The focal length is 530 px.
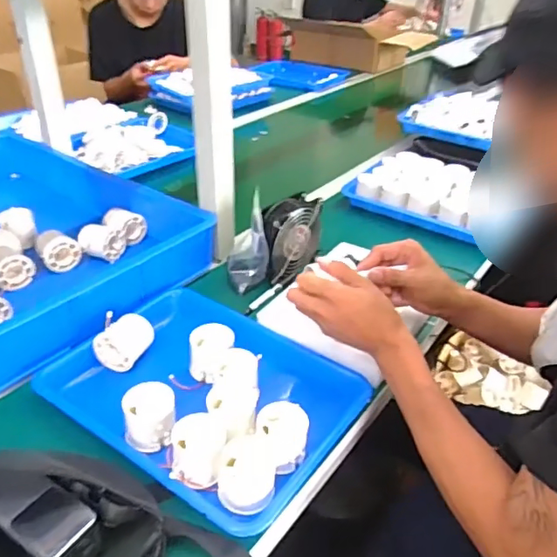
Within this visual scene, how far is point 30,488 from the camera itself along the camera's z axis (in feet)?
1.574

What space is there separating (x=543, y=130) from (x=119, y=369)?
0.544m

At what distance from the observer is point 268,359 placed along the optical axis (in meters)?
0.727

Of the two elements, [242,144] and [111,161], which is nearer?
[111,161]

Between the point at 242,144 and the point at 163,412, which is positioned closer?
the point at 163,412

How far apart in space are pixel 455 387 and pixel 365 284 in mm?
741

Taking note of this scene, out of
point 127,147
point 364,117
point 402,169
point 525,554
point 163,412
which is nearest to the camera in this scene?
point 525,554

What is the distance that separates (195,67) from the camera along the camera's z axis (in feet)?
2.388

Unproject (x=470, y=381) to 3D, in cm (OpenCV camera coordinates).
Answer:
(44.7, 24.2, 124.8)

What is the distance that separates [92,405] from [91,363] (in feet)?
0.253

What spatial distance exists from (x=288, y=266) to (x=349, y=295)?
0.245 m

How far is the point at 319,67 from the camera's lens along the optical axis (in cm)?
202.0

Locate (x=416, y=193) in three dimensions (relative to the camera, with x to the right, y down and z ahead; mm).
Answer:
(263, -163, 1023)

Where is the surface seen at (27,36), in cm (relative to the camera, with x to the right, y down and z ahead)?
(-44.6, -43.1, 95.0)

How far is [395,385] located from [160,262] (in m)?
0.381

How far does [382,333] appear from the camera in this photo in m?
0.607

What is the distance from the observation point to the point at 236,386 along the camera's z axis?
1.963ft

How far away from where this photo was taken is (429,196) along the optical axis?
101.3cm

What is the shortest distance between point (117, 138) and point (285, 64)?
3.286 feet

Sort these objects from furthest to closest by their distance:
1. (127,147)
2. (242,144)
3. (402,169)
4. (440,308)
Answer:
(242,144) → (127,147) → (402,169) → (440,308)

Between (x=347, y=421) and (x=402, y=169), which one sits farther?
(x=402, y=169)

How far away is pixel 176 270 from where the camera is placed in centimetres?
81.8

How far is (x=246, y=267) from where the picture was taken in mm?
857
